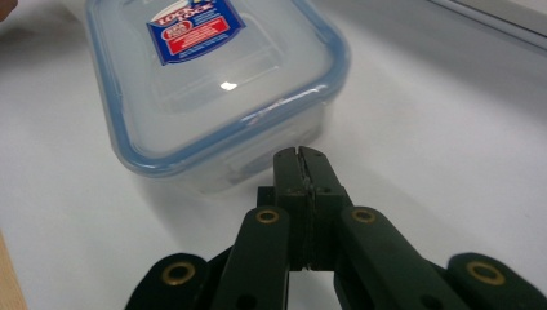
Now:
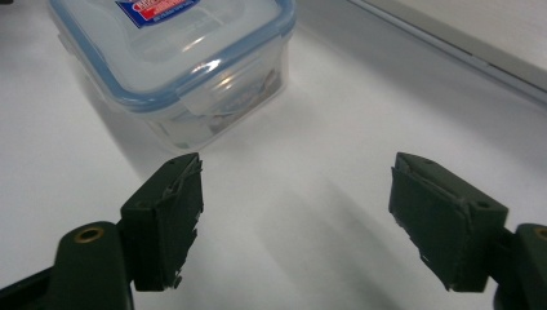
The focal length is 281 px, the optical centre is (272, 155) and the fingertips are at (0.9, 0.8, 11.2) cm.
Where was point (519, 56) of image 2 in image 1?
out of view
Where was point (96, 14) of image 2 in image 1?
[124, 36]
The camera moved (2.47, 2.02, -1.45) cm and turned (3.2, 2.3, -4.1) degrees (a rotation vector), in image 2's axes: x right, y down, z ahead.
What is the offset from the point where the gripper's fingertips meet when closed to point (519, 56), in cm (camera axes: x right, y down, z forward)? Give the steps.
In image 1: out of view, so can't triangulate
Estimated depth ≈ 14.5 cm
Right of the camera ≈ 12.9 cm
Down from the camera ≈ -5.2 cm
Offset = (right, down, depth) - fingertips = (12.9, -5.2, 14.5) - (0.9, 0.8, 11.2) = (12.0, -6.0, 3.3) cm
Is that point where the fingertips would close? no
